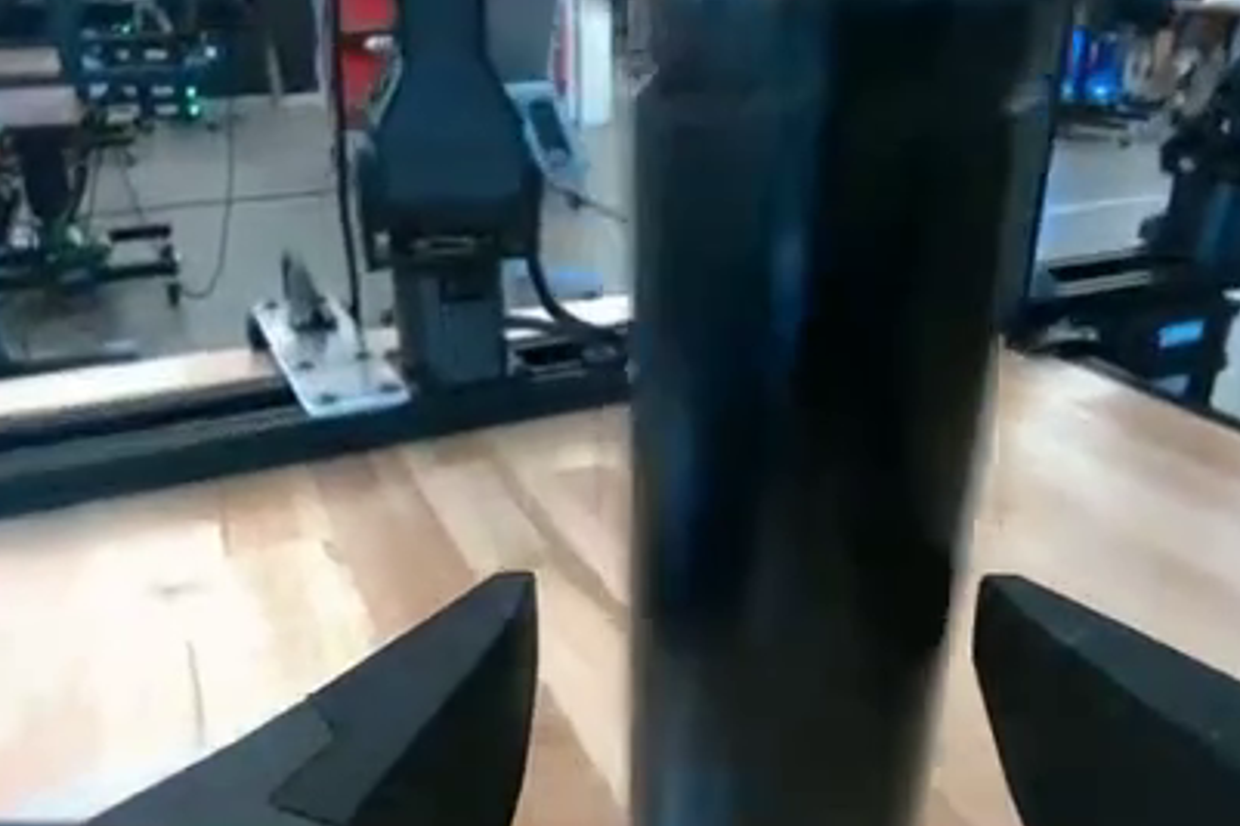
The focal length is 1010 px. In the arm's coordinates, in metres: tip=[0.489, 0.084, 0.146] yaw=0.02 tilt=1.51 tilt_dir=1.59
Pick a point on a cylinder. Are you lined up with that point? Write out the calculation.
Cylinder: pixel (808, 434)
Where the gripper would land if lowered vertically: below the image
Error right in the image ≈ 0.004 m
Error up in the image ≈ -0.012 m, after correcting for the viewing angle (in raw pixels, the point is above the landing spot)
Image right, in the arm's axes = (cos(yaw), sin(yaw)) = (cos(0.02), sin(0.02)) = (1.000, 0.020)
Image up, in the arm's axes = (-sin(yaw), cos(yaw)) = (-0.020, 1.000)
Move = error right · image right + error up · image up = 0.004 · (1.000, 0.020) + (-0.012) · (-0.020, 1.000) = (0.004, -0.012) m
New position = tip + move = (0.489, 0.084) + (0.004, -0.012) = (0.493, 0.072) m
Length of the move = √(0.004² + (-0.012)²) = 0.013 m
Lined up (within 0.02 m)? 0.013 < 0.02, so yes
